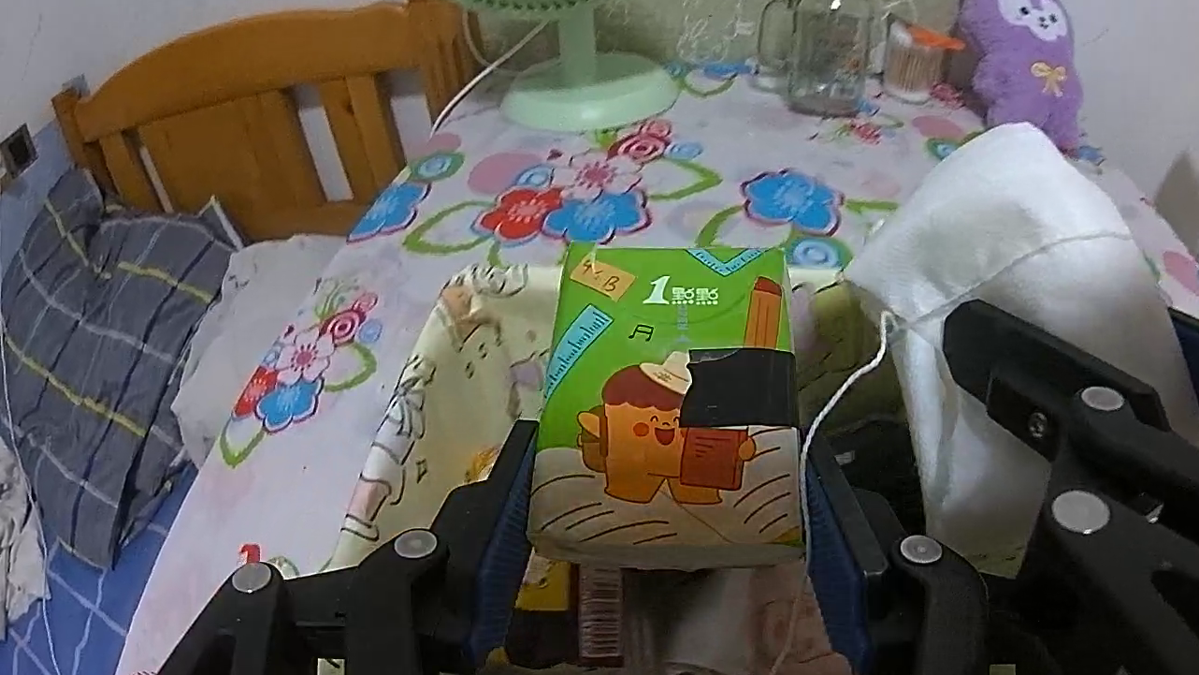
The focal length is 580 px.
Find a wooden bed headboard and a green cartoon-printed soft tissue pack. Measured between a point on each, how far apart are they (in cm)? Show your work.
Wooden bed headboard: at (212, 107), depth ≈ 63.0 cm
Green cartoon-printed soft tissue pack: at (669, 411), depth ≈ 10.7 cm
Difference across the image ≈ 72.9 cm
Depth difference = 63.0 - 10.7 = 52.3 cm
Straight-line distance = √(difference across the image² + depth difference²) = √(72.9² + 52.3²) = 89.7 cm
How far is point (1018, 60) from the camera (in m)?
0.463
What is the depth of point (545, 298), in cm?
19.0
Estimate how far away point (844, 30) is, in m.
0.457
